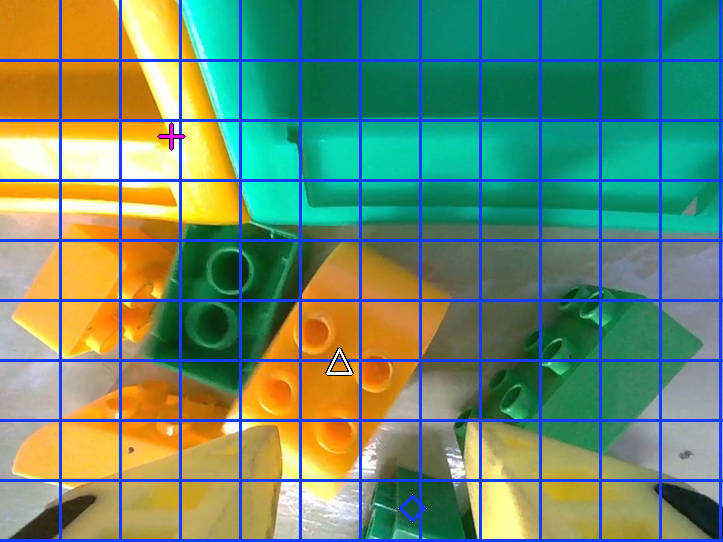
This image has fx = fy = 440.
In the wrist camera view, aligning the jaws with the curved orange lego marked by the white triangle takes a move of 1 centimeter to the left and 1 centimeter up.
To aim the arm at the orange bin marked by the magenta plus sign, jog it 4 centimeters to the left and 6 centimeters up.
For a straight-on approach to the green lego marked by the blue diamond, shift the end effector 1 centimeter to the right and 4 centimeters down.
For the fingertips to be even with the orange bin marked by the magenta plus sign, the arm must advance 3 centimeters.
